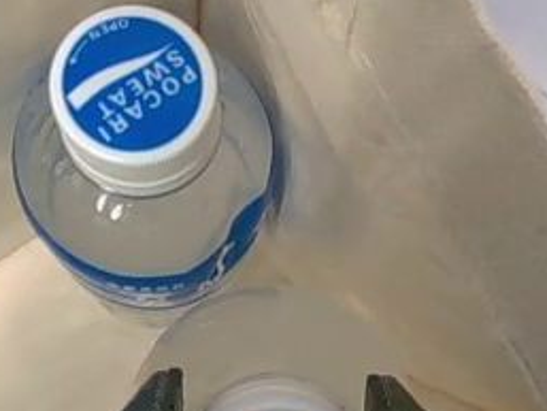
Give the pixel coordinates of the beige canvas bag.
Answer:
[448, 205]

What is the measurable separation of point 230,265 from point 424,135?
78 millimetres

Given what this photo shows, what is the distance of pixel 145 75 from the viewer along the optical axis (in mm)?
150

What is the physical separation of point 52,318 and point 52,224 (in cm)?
16.1

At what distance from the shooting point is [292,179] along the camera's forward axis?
0.20 metres

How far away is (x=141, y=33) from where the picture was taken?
15.1 cm

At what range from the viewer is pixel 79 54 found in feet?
0.49

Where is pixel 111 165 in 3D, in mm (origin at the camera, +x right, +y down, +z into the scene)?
(-29, -7, 149)

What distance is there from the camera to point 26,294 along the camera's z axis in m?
0.34

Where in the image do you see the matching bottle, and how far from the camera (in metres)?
[139, 99], 0.149 metres

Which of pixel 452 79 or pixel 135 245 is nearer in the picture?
pixel 452 79

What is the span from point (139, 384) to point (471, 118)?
234 mm

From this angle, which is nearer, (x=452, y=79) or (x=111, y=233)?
(x=452, y=79)

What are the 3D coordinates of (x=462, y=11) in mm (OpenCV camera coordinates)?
(25, -25, 111)

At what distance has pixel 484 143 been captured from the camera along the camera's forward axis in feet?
0.39

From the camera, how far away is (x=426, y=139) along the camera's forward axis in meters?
0.13

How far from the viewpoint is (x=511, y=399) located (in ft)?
0.48

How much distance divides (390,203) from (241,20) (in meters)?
0.05
